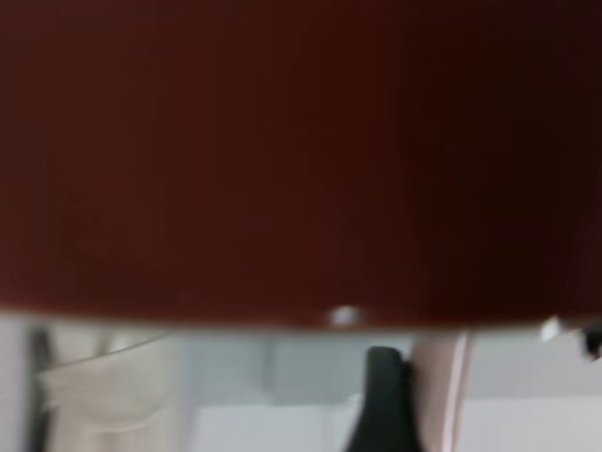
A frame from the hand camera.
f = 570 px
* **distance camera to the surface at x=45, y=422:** 27 inches
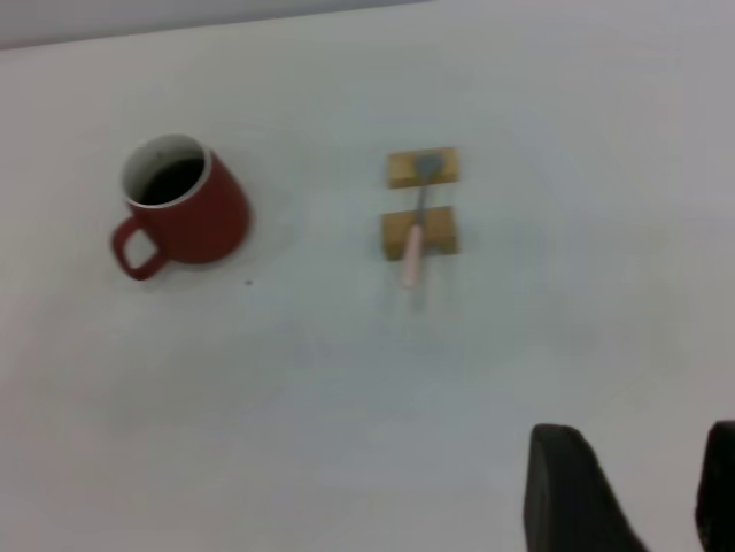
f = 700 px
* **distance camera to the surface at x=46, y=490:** 21 inches
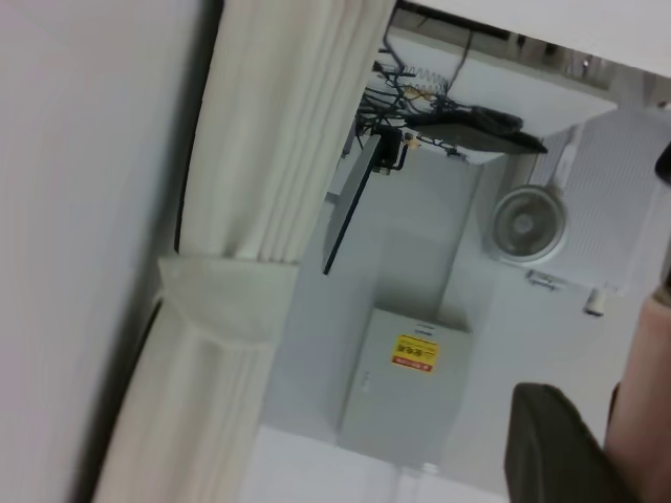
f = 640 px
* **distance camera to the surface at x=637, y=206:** 100 inches
